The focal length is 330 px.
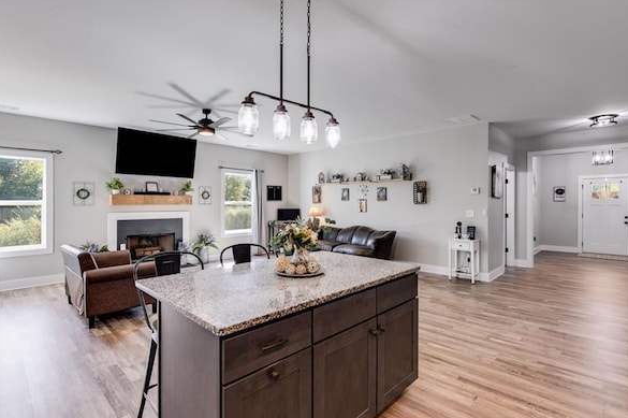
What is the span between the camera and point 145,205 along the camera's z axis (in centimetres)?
652

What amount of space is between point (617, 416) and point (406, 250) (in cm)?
460

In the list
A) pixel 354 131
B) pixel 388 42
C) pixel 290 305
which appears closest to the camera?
pixel 290 305

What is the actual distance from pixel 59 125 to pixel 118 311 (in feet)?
12.2

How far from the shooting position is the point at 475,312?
165 inches

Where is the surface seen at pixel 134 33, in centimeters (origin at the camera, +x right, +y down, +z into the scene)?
(-147, -144, 267)

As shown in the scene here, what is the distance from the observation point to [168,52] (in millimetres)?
2985

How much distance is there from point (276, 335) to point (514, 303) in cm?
429

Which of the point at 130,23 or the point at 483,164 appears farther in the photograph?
the point at 483,164

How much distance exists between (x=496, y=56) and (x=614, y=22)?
0.81 metres

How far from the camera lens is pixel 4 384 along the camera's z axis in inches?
99.1

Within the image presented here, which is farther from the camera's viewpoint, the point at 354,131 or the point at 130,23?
the point at 354,131

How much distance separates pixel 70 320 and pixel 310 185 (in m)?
5.98

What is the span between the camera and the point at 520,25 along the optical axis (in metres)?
2.58

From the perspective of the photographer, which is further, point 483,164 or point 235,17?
point 483,164

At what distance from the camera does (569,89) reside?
404cm

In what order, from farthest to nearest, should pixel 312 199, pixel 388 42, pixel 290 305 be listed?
1. pixel 312 199
2. pixel 388 42
3. pixel 290 305

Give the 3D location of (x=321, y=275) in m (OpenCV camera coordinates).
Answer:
(0.05, 0.45, 2.20)

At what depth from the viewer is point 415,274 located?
2.50 meters

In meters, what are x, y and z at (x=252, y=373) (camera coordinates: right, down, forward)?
(-0.27, 0.71, 1.42)

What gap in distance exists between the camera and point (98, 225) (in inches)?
235

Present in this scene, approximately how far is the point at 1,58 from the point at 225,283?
3.30 meters

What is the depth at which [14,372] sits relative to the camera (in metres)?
2.69
